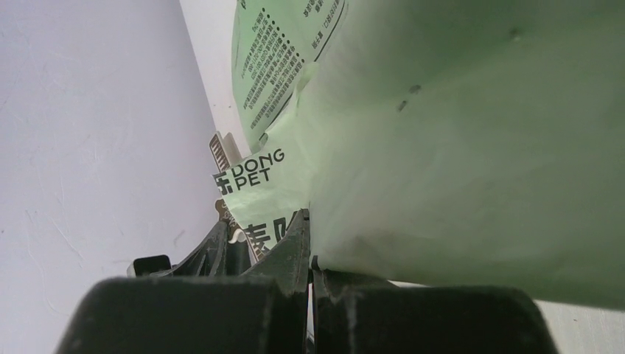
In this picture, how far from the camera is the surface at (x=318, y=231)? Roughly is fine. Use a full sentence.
From where the picture was taken, the surface at (x=318, y=231) is about 112 mm away.
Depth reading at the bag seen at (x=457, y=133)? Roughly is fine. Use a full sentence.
From where the picture was taken, the bag seen at (x=457, y=133) is about 110 mm away.
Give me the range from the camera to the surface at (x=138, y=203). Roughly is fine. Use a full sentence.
The surface at (x=138, y=203) is at a depth of 575 mm.
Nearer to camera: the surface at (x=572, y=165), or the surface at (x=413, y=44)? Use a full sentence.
The nearer to the camera, of the surface at (x=572, y=165) and the surface at (x=413, y=44), is the surface at (x=572, y=165).
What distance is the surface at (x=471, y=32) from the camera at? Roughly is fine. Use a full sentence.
Seen from the camera, the surface at (x=471, y=32) lies at a depth of 105 mm.
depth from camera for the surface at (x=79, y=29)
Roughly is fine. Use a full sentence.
The depth of the surface at (x=79, y=29) is 517 mm.
